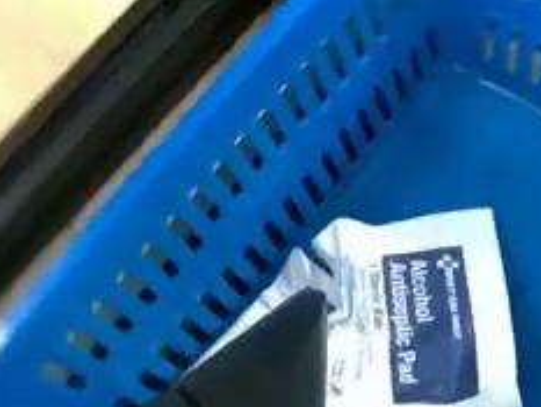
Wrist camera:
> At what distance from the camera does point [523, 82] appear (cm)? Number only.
18.1
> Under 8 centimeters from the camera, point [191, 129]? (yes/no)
no
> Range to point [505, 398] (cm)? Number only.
15.2
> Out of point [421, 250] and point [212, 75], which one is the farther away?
point [212, 75]
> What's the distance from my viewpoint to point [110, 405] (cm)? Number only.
15.6
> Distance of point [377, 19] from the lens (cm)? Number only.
16.6
